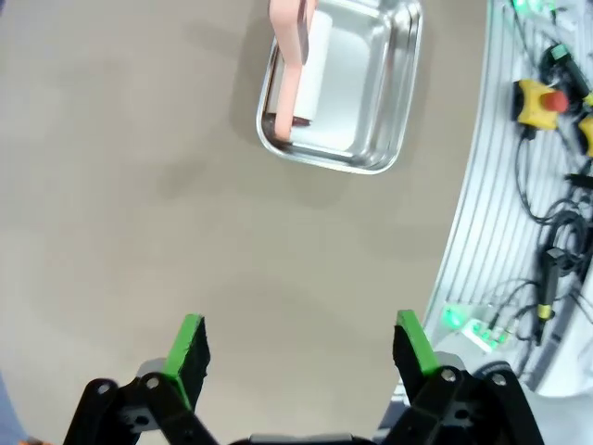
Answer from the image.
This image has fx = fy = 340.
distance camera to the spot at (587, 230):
57.9 cm.
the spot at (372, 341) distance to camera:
39.5 cm.
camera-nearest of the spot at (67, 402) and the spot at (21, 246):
The spot at (21, 246).
